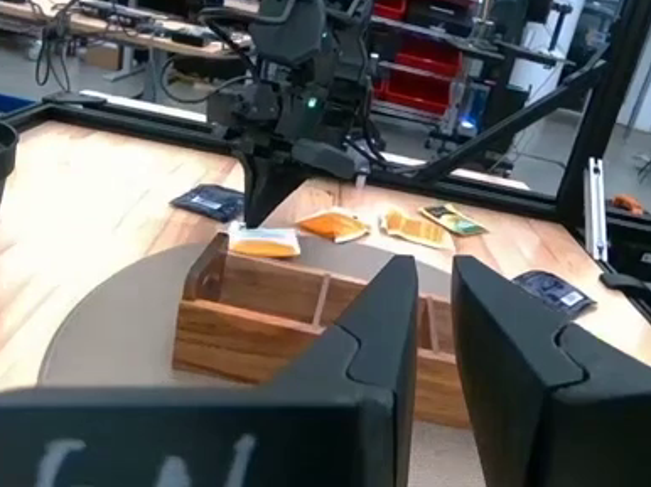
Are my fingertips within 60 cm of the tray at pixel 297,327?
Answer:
Yes.
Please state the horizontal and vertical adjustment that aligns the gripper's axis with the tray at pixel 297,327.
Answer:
Left: 6.5 cm and down: 14.0 cm.
